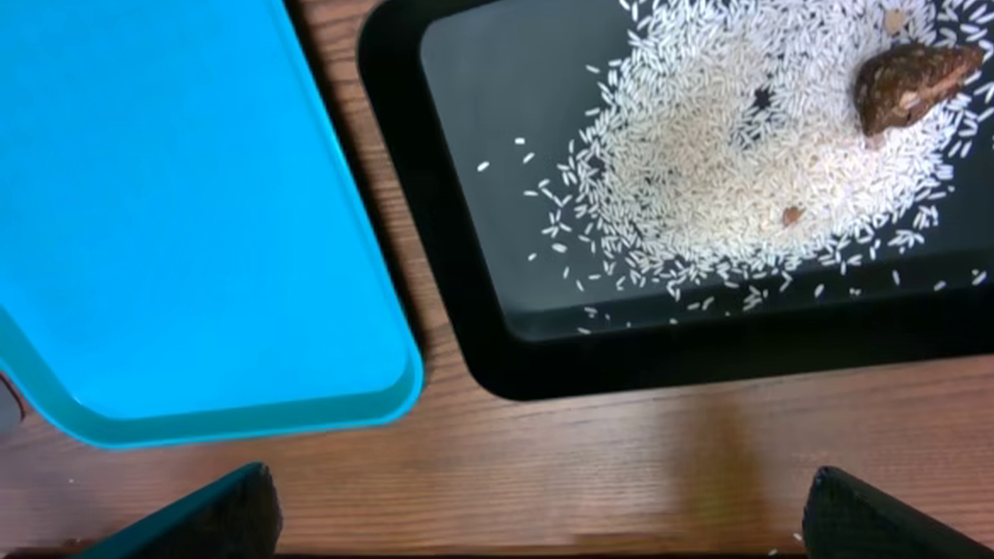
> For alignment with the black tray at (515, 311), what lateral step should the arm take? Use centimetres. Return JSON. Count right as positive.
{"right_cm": -1.4}
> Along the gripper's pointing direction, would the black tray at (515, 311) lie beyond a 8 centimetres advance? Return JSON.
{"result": true}
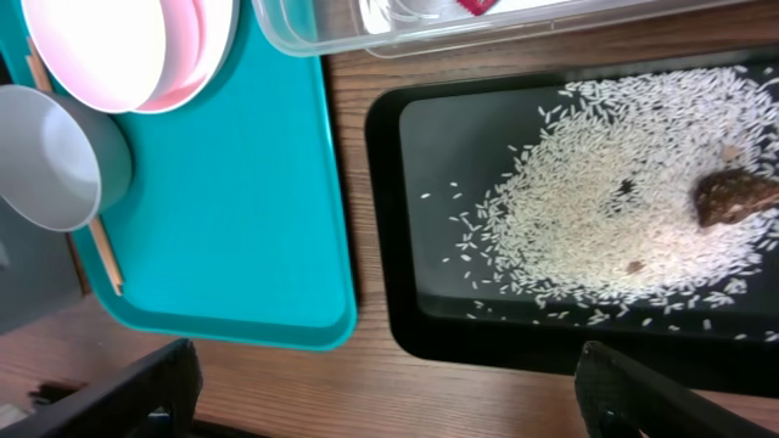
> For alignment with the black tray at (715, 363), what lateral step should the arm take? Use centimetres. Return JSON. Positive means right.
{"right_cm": 20.4}
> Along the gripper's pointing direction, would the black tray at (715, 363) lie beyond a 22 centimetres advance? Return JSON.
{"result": false}
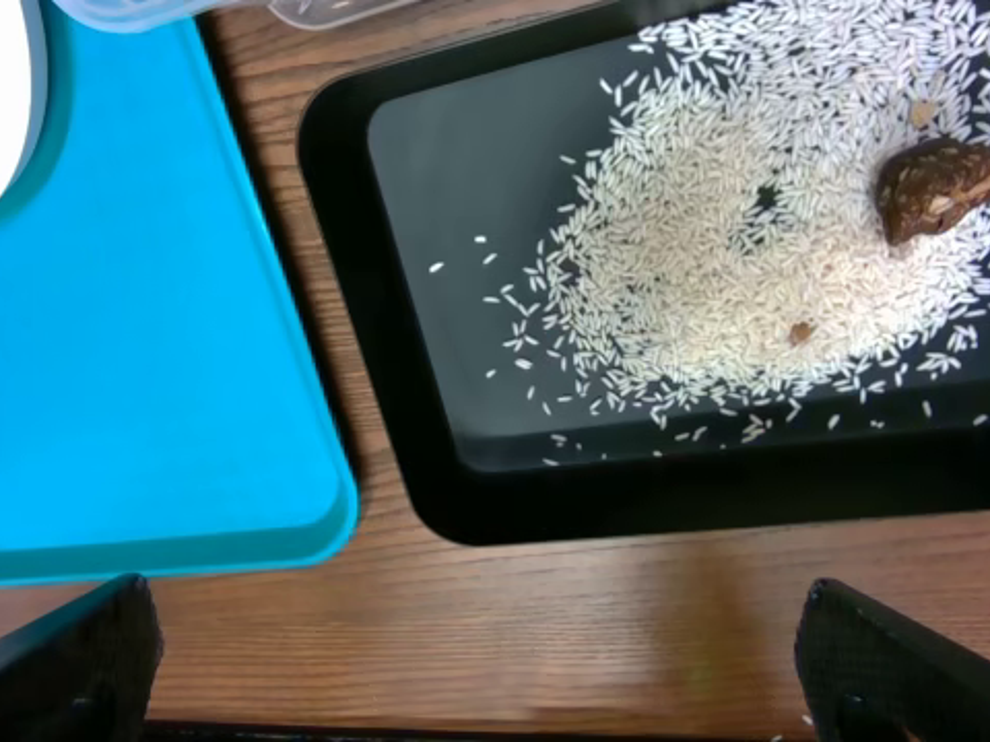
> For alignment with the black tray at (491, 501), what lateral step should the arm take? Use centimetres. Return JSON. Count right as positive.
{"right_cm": 0.6}
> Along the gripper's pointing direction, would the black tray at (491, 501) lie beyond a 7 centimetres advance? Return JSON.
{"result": true}
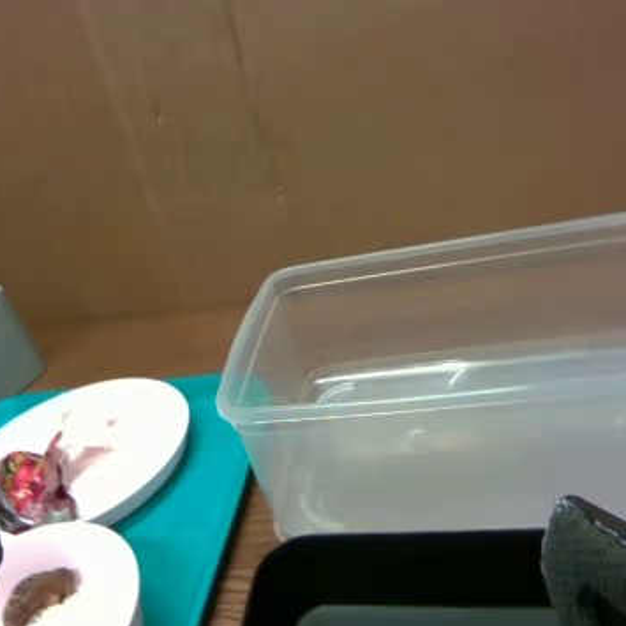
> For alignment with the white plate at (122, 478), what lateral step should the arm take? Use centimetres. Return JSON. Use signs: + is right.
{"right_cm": -10.7}
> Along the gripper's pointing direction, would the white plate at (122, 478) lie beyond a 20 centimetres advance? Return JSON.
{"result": true}
